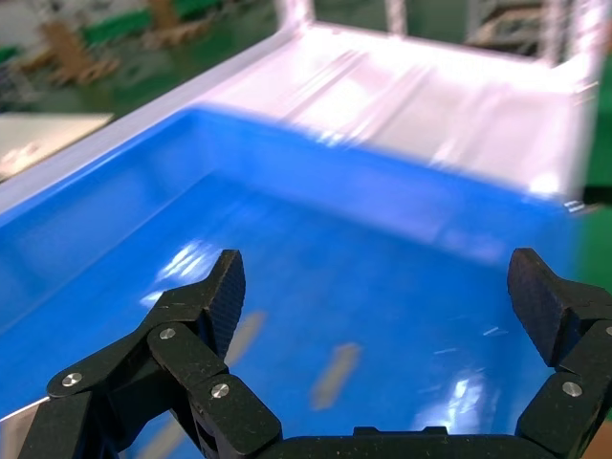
In this image, the depth of the spot at pixel [510, 177] is roughly 40.1 centimetres.
The distance separating the spot at pixel [592, 79] and the spot at pixel [449, 185] is roughly 36.8 centimetres.
The spot at pixel [510, 177] lies at a distance from the spot at pixel [255, 323] of about 28.6 centimetres.
